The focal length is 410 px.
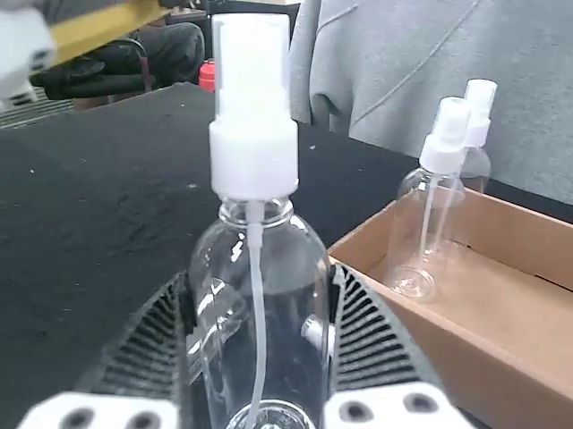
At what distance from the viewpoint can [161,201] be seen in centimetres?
42.2

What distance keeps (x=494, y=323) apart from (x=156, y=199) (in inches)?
12.85

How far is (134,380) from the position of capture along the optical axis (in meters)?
0.087

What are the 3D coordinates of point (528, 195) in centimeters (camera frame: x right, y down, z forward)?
(25.2, -1.6, 41.6)

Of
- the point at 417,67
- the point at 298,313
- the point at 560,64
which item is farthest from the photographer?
the point at 417,67

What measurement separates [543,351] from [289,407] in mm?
219

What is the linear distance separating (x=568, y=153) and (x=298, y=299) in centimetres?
55.9

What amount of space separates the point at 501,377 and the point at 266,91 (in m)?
0.194

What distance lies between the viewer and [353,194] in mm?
432

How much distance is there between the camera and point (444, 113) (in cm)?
23.8

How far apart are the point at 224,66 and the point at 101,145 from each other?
488 millimetres

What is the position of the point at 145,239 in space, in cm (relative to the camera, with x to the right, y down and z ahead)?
(-12.4, 2.6, 37.1)

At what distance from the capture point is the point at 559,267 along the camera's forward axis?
30.0cm

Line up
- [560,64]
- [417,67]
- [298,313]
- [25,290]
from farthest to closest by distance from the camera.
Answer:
[417,67] → [560,64] → [25,290] → [298,313]

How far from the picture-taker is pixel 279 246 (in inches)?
4.41

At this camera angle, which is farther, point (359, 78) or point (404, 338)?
point (359, 78)

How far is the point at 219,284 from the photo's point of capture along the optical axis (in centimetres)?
11.4

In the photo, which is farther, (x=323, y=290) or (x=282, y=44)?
(x=323, y=290)

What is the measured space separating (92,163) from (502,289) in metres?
0.447

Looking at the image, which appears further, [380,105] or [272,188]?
[380,105]

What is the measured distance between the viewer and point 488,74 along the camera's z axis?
556 millimetres

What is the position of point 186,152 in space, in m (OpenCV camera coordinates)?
(-0.120, -0.074, 0.514)

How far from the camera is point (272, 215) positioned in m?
0.110
